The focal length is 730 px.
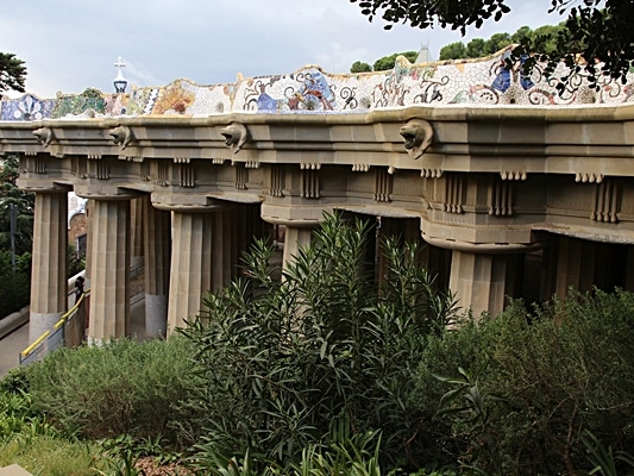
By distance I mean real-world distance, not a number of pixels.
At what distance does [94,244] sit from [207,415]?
36.9ft

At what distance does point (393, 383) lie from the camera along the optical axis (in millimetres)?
6819

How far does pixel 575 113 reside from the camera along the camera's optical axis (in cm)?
799

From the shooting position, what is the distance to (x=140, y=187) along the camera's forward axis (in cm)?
1655

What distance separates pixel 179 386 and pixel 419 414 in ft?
10.5

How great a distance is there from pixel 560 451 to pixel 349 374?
210 cm

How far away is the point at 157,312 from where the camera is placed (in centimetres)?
2147

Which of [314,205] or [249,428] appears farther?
[314,205]

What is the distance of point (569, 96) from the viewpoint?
8.22 m

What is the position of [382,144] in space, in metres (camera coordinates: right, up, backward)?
(0.92, 1.31, -10.22)

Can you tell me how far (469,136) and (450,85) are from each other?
2.45 ft

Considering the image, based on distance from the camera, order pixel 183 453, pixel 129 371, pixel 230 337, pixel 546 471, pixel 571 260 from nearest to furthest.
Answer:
pixel 546 471
pixel 230 337
pixel 183 453
pixel 129 371
pixel 571 260

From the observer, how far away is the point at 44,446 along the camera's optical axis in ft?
28.0

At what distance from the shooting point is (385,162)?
10288 mm

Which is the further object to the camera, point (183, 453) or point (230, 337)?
point (183, 453)

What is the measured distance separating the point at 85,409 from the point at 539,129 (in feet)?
21.5

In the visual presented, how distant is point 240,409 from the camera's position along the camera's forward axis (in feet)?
22.9

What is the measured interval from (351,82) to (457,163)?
2824mm

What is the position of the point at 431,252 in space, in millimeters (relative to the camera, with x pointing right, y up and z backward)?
(2348, -306, -14987)

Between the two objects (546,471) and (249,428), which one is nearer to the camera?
(546,471)

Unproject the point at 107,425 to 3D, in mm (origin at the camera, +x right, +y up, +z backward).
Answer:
(-2666, -2385, -9222)

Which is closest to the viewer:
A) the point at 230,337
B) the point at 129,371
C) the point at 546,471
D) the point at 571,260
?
the point at 546,471

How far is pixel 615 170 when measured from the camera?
7.87 metres
